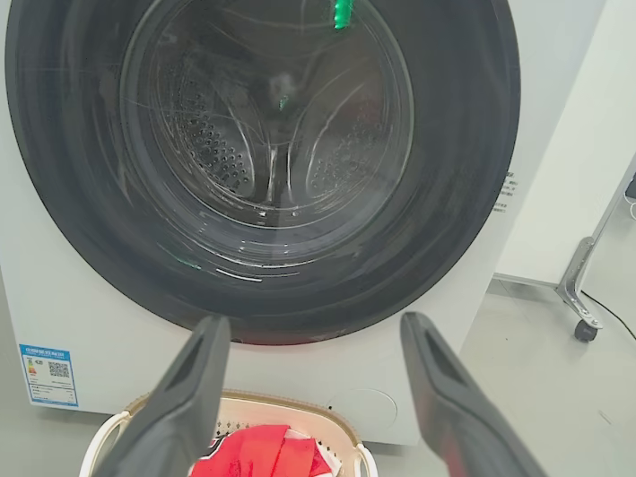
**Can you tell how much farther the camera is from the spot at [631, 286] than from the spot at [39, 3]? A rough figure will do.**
1.08 m

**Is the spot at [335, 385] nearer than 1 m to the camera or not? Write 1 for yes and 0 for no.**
1

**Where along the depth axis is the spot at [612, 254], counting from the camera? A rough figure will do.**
1.70 m

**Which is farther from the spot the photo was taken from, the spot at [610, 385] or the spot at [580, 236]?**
The spot at [580, 236]

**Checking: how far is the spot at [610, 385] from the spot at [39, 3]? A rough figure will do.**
1.15 m

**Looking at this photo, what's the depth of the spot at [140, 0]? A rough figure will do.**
0.38 m

